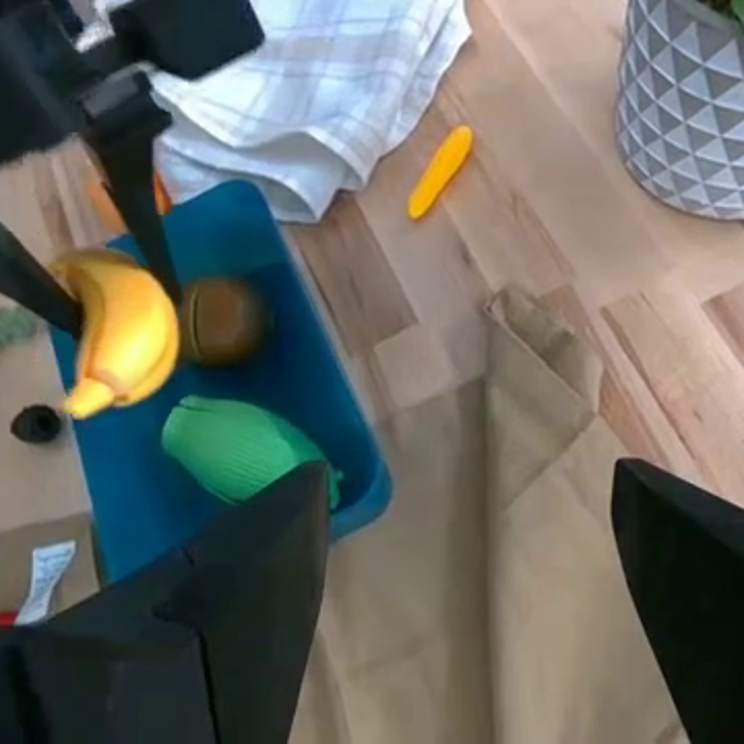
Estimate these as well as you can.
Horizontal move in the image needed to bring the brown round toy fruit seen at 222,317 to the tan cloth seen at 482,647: right.
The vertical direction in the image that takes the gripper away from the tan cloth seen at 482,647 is up.
